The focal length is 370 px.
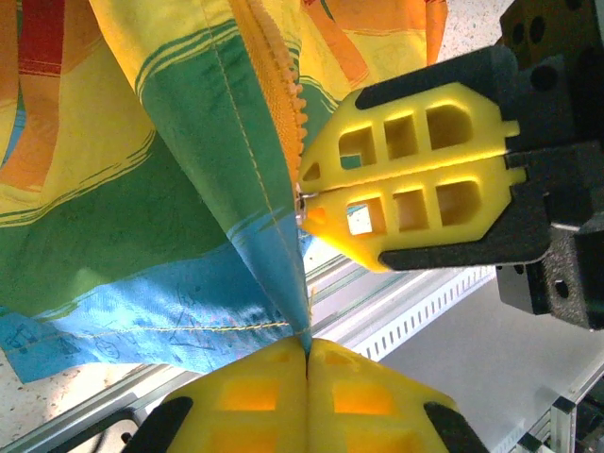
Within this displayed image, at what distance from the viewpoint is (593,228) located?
0.264 feet

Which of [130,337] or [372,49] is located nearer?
[130,337]

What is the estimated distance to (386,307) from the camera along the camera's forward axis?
384 millimetres

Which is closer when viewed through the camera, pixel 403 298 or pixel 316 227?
pixel 316 227

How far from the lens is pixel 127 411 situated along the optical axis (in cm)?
27.3

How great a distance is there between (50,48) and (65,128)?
0.040m

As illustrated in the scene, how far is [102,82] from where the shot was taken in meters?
0.196

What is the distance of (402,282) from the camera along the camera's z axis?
388 millimetres

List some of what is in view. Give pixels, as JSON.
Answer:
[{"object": "zipper", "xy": [274, 85]}, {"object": "blue bottom hem", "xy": [170, 326]}]

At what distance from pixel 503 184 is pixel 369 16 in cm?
24.1

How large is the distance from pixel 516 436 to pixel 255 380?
2.499 feet

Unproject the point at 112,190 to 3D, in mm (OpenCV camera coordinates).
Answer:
(-106, -20, 204)

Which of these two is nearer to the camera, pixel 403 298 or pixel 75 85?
pixel 75 85

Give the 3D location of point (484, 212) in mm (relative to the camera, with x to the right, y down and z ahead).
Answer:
(44, -3, 87)

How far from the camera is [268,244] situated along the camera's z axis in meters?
0.098

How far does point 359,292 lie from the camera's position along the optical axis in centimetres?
36.0

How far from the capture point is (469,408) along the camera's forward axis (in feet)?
1.724

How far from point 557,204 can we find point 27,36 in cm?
23.9
